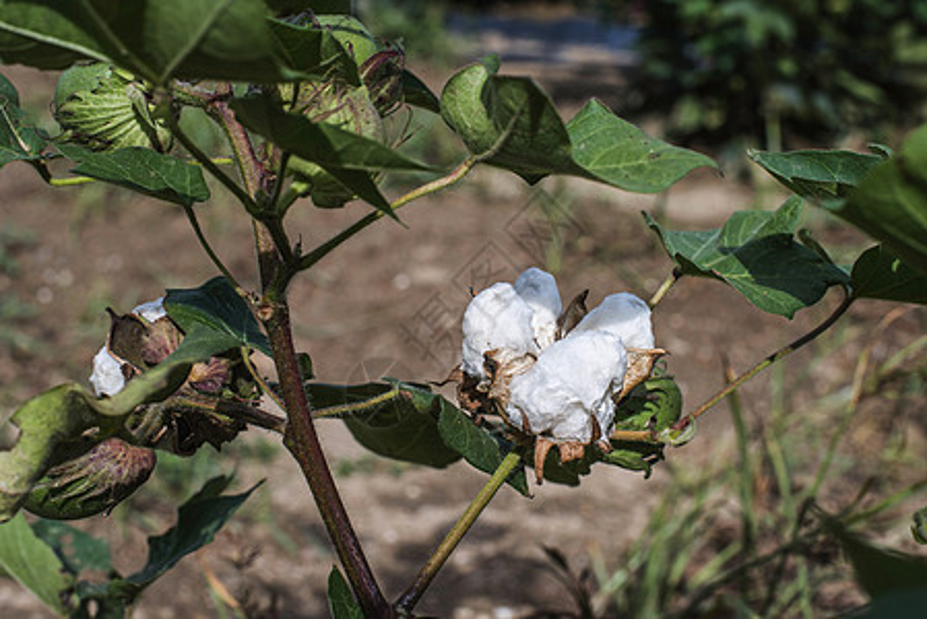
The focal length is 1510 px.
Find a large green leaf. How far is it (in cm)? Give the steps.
Pixel: (552, 143)
Edges: (442, 100), (713, 166)
Size in the image = √((713 − 442)² + (166 − 100)²) = 279 px
Real size ≈ 9.3 cm
Distance from the camera = focal length × real size / size in the image = 1510 × 9.3 / 279 = 50.3 cm
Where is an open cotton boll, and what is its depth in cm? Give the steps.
Pixel: (570, 386)
Edges: (523, 428), (620, 345)
Size in the image = √((620 − 523)² + (428 − 345)²) = 128 px
Real size ≈ 4.4 cm
Distance from the camera = focal length × real size / size in the image = 1510 × 4.4 / 128 = 51.9 cm
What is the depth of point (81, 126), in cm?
55.9
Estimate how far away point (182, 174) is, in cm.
54.8
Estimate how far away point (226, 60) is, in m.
0.43
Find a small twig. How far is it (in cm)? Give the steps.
Pixel: (766, 362)
Edges: (674, 428), (853, 300)
Size in the image = √((853 − 674)² + (428 − 300)²) = 220 px
Real size ≈ 8.6 cm
Distance from the camera = focal length × real size / size in the image = 1510 × 8.6 / 220 = 59.0 cm
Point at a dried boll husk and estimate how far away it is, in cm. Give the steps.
Pixel: (91, 481)
Edges: (25, 508), (153, 454)
Size in the image = √((153 − 25)² + (508 − 454)²) = 139 px
Real size ≈ 5.1 cm
Distance from the camera = focal length × real size / size in the image = 1510 × 5.1 / 139 = 55.4 cm
